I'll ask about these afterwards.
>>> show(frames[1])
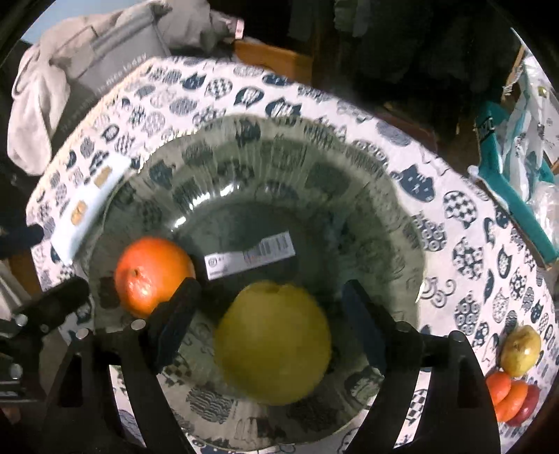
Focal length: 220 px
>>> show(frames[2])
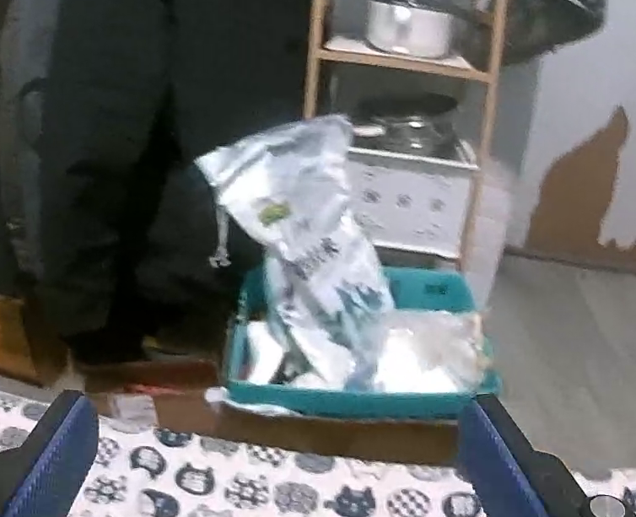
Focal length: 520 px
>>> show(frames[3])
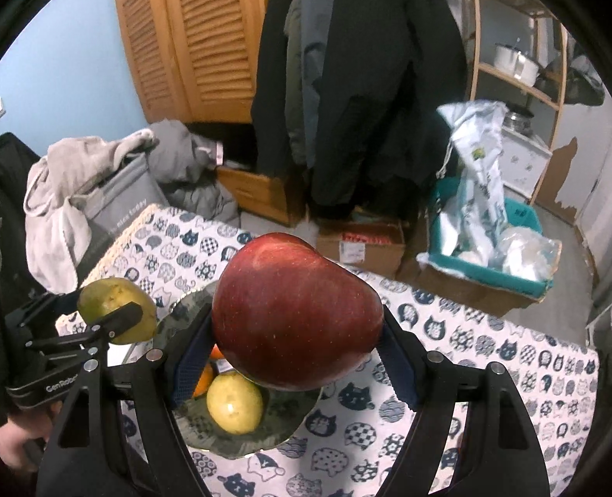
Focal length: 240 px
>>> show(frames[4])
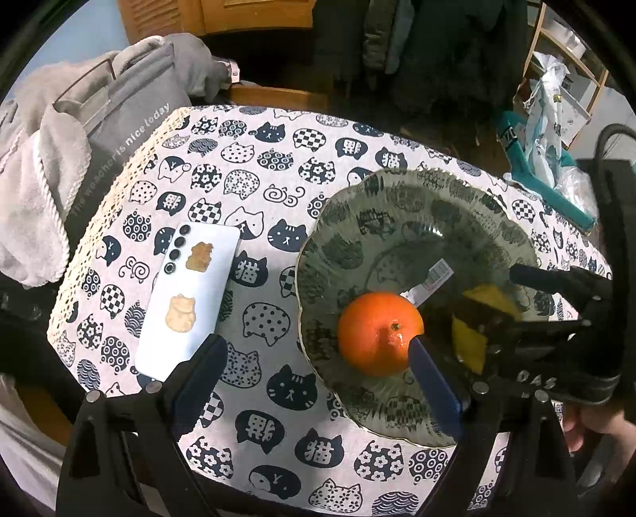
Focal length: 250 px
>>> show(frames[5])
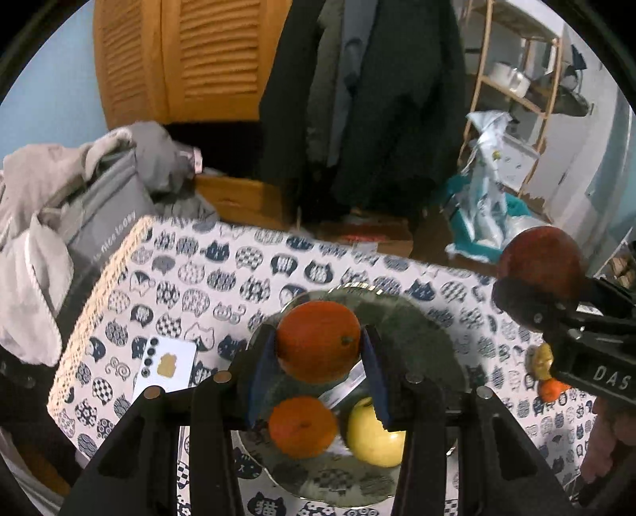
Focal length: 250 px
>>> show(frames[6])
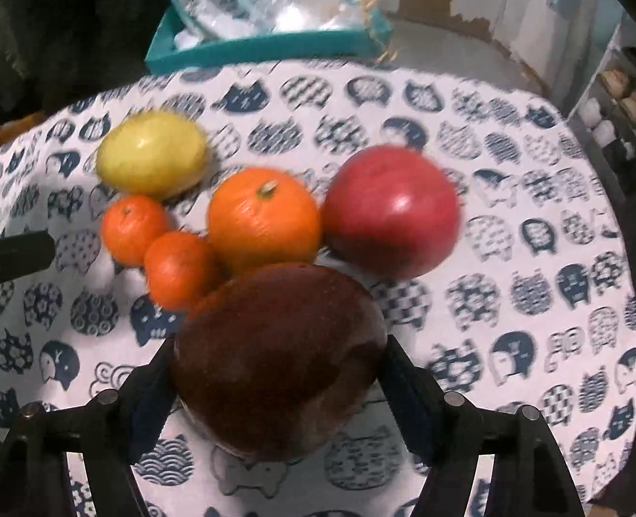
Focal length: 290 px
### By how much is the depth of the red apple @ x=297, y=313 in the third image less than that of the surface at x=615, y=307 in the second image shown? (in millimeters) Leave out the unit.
1407

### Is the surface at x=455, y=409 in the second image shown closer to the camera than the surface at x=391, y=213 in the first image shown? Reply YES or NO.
NO.

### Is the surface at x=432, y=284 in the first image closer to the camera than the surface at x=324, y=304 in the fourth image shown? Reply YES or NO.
YES.

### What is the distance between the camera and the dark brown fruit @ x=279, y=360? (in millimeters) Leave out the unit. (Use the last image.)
76

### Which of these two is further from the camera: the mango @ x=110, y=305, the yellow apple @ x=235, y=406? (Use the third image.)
yellow apple

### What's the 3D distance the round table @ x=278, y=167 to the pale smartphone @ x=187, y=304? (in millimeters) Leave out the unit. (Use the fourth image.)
175

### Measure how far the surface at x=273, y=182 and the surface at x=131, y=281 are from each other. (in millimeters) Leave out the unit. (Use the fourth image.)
190

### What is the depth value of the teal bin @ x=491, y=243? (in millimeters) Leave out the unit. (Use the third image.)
419

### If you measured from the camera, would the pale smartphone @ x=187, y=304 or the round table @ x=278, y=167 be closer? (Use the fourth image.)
pale smartphone

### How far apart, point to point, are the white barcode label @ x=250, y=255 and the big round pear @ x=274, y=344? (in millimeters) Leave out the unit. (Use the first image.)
87

